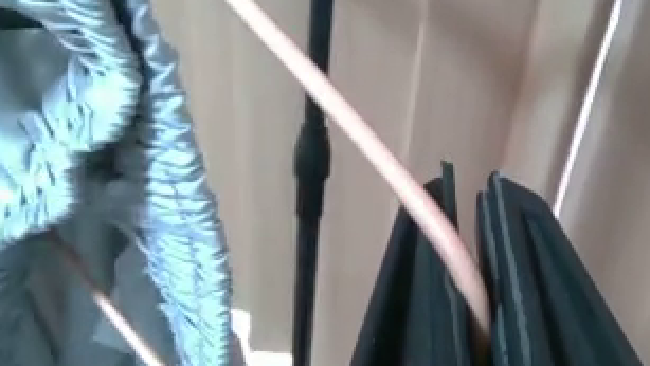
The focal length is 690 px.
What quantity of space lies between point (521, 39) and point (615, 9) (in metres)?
0.09

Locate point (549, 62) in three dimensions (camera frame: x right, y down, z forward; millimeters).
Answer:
(198, -107, 591)

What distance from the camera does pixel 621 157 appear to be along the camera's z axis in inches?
22.78

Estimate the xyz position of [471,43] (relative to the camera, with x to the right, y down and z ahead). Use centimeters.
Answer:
(13.8, -13.0, 63.7)

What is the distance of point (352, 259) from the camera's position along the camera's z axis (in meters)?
0.94

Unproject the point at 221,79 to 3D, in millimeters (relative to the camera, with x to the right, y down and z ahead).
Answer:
(-132, -136, 942)

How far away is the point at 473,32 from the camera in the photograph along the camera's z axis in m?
0.63

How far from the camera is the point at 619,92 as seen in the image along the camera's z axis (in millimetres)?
555

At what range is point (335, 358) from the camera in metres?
1.13

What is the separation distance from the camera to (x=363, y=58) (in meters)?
0.75

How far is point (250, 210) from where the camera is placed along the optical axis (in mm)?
1040

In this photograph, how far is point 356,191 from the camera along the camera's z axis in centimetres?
89.9

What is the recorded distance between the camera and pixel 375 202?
2.945 ft
